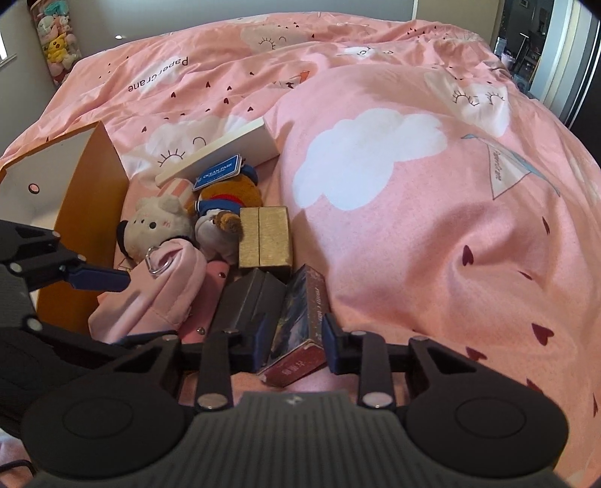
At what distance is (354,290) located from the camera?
190mm

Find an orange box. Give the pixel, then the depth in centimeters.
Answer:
(90, 210), 24.9 centimeters

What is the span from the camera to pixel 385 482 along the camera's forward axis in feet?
0.108

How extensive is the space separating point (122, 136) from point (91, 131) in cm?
14.5

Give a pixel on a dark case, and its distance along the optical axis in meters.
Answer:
(248, 300), 0.200 meters

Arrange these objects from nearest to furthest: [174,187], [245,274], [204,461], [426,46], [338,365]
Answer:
[204,461] < [338,365] < [245,274] < [174,187] < [426,46]

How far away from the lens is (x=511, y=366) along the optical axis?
0.096m

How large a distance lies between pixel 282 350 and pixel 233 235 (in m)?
0.110

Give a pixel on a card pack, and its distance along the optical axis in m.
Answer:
[301,323], 0.183 m

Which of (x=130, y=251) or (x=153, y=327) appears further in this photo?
(x=130, y=251)

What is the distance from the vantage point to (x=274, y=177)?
1.064 feet

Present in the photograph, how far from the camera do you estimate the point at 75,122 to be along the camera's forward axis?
1.490 feet

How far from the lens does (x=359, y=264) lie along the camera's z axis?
0.192m

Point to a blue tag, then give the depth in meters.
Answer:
[218,173], 0.301 meters

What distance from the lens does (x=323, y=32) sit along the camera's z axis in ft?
2.264

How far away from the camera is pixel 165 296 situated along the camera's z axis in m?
0.181

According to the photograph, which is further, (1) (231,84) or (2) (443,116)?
(1) (231,84)

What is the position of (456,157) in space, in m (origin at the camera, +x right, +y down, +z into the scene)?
(0.123, -0.072, 0.182)

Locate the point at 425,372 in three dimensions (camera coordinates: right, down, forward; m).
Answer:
(0.035, 0.033, 0.065)

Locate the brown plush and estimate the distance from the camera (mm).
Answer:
[229,199], 280 mm

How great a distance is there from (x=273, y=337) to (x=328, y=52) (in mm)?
719

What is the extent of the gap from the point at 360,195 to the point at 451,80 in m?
0.412
